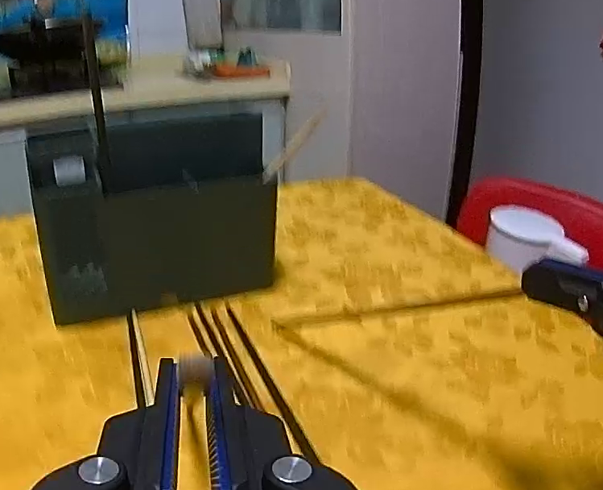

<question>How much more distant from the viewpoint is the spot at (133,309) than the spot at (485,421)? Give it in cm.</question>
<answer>8.5</answer>
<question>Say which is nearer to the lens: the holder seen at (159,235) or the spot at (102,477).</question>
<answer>spot at (102,477)</answer>
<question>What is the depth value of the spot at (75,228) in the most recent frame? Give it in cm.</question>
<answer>36.1</answer>
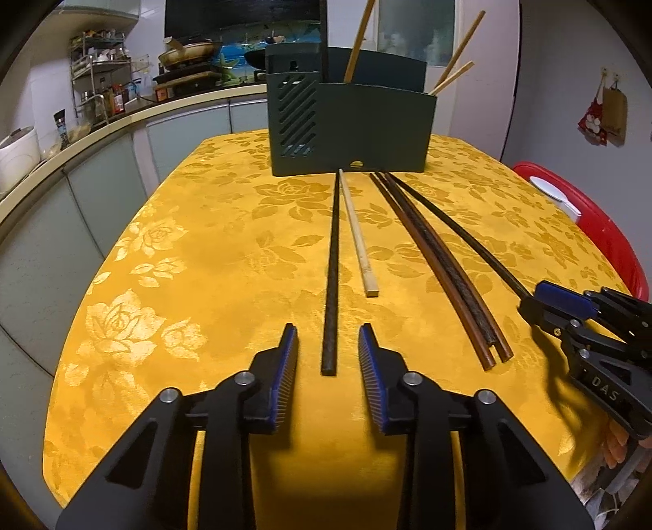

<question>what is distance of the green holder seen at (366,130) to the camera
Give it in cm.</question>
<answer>26.3</answer>
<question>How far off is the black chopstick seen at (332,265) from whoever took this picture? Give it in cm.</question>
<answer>17.0</answer>
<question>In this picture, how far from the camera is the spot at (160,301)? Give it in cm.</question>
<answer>14.4</answer>
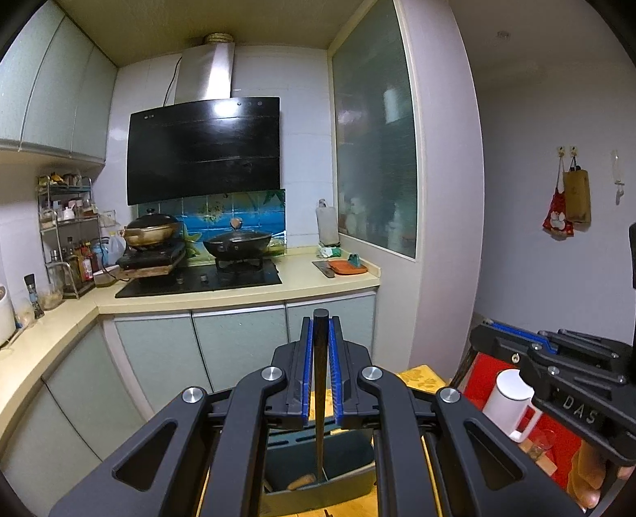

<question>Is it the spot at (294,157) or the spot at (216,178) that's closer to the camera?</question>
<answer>spot at (216,178)</answer>
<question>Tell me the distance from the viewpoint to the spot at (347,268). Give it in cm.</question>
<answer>108.5</answer>
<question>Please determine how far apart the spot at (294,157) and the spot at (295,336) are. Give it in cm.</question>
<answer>97.4</answer>
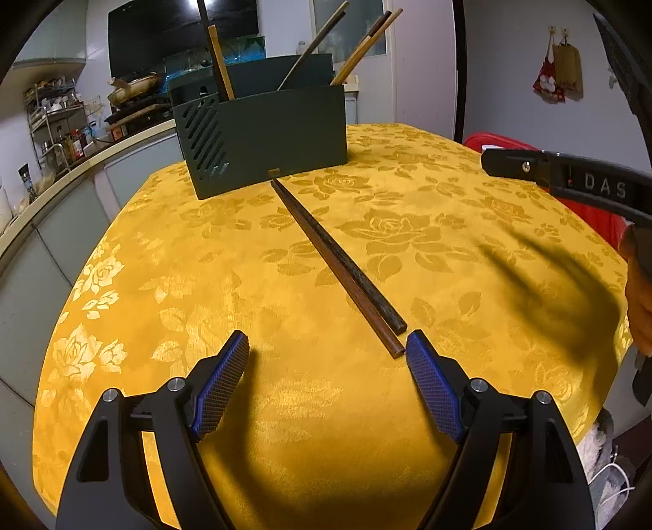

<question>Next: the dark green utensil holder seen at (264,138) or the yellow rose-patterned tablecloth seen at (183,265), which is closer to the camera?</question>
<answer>yellow rose-patterned tablecloth</answer>
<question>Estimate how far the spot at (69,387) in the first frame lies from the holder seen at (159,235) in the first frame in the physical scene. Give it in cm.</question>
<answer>14.4</answer>
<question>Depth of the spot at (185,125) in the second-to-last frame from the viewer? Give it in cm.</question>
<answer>103.1</answer>
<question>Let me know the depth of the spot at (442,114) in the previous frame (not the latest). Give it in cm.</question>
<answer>65.2</answer>
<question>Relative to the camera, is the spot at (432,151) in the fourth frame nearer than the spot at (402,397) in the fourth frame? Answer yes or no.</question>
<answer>No</answer>
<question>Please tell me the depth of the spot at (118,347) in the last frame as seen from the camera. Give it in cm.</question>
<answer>12.6</answer>
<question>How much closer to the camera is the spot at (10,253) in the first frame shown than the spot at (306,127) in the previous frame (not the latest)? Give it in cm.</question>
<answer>83.1</answer>
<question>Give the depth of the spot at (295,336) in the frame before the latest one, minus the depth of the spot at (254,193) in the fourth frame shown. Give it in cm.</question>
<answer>70.2</answer>
